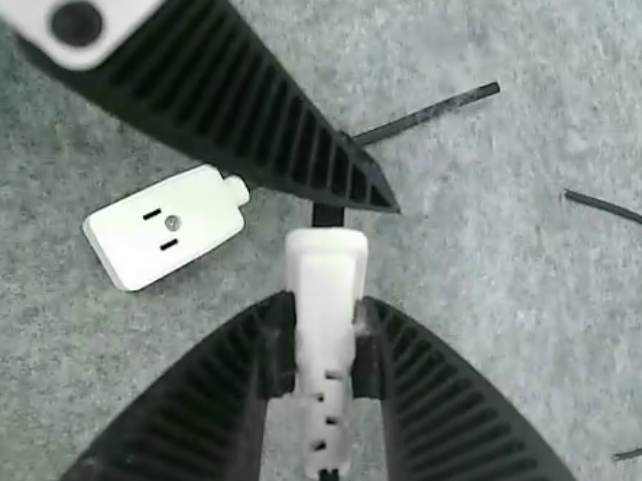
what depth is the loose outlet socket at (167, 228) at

9.3 in

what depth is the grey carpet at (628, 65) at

14.0 in

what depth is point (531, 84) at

12.9 in

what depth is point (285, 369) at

4.8 in

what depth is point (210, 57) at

3.7 in

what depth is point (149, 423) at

3.7 in

